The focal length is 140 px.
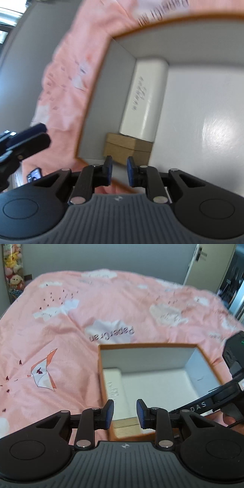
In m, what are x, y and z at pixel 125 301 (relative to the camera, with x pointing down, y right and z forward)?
(-0.253, 0.012, 0.509)

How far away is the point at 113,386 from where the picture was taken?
1.163 feet

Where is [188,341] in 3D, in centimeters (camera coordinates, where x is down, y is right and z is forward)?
(-10.0, 26.3, 50.9)

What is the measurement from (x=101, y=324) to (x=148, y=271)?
1736 mm

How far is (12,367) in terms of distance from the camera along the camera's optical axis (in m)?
0.326

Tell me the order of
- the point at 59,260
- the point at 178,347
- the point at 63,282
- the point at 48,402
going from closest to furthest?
1. the point at 48,402
2. the point at 178,347
3. the point at 63,282
4. the point at 59,260

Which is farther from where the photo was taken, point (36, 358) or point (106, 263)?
point (106, 263)

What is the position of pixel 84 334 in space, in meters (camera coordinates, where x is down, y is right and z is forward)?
(-0.106, -0.126, 0.456)

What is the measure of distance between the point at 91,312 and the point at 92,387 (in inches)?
10.82

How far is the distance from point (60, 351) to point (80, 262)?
5.602 ft

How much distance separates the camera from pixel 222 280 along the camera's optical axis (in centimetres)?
163.6

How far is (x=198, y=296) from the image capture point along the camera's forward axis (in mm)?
952

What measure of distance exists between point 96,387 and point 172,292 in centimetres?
84.4

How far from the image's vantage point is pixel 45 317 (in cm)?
46.0

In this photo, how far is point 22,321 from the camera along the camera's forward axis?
17.86 inches

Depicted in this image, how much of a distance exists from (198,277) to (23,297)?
2.254 m

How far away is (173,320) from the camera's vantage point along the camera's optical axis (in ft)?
2.024

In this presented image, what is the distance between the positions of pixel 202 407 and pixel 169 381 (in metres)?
0.294

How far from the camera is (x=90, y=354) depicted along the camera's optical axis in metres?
0.423

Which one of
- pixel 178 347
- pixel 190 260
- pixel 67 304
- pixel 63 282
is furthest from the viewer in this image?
pixel 190 260

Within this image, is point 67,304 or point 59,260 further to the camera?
point 59,260

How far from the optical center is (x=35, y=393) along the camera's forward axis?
0.267 metres

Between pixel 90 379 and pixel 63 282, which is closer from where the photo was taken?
pixel 90 379
